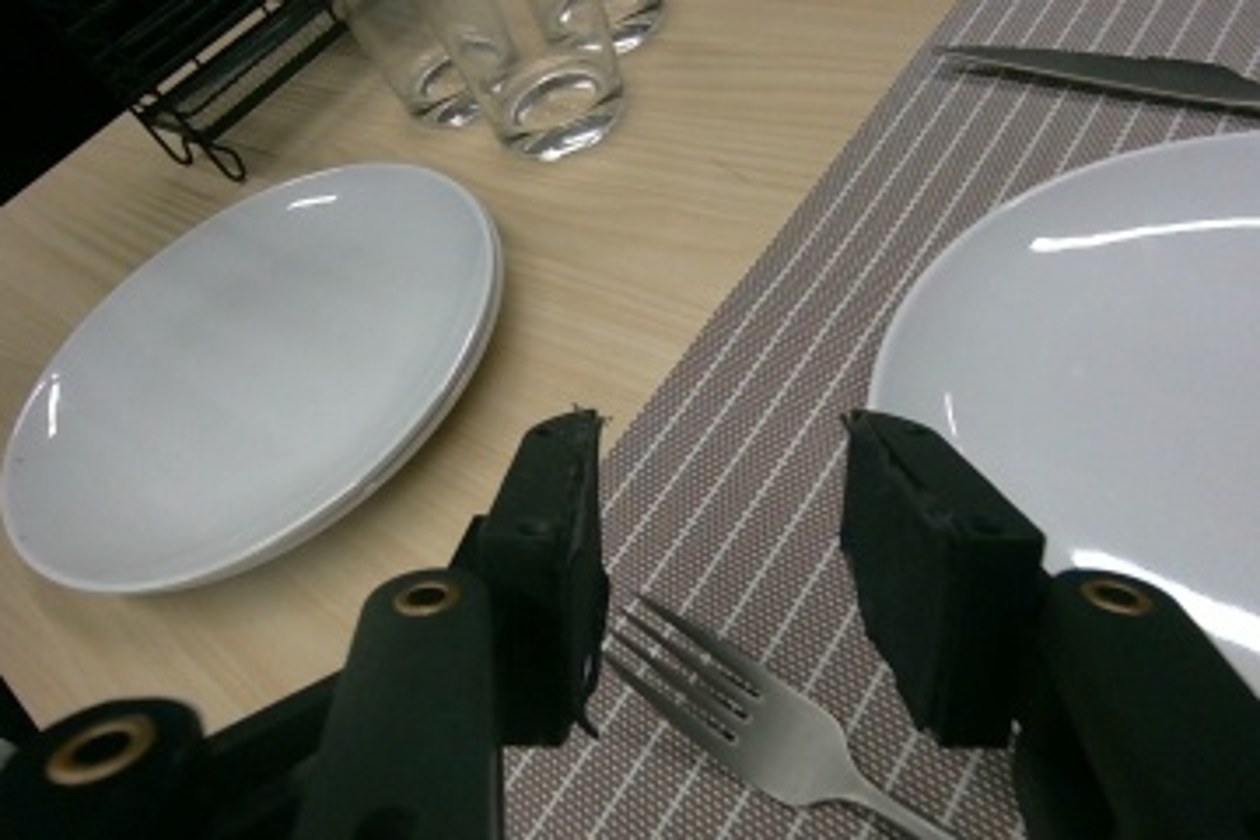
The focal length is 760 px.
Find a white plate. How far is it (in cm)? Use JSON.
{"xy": [257, 376], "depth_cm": 30.5}
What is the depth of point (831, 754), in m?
0.173
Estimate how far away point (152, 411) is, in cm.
30.5
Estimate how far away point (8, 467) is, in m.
0.280
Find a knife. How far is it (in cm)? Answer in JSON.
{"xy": [1195, 82], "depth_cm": 25.7}
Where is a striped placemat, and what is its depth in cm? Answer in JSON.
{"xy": [722, 481], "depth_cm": 22.2}
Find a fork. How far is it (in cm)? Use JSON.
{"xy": [764, 729], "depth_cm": 18.0}
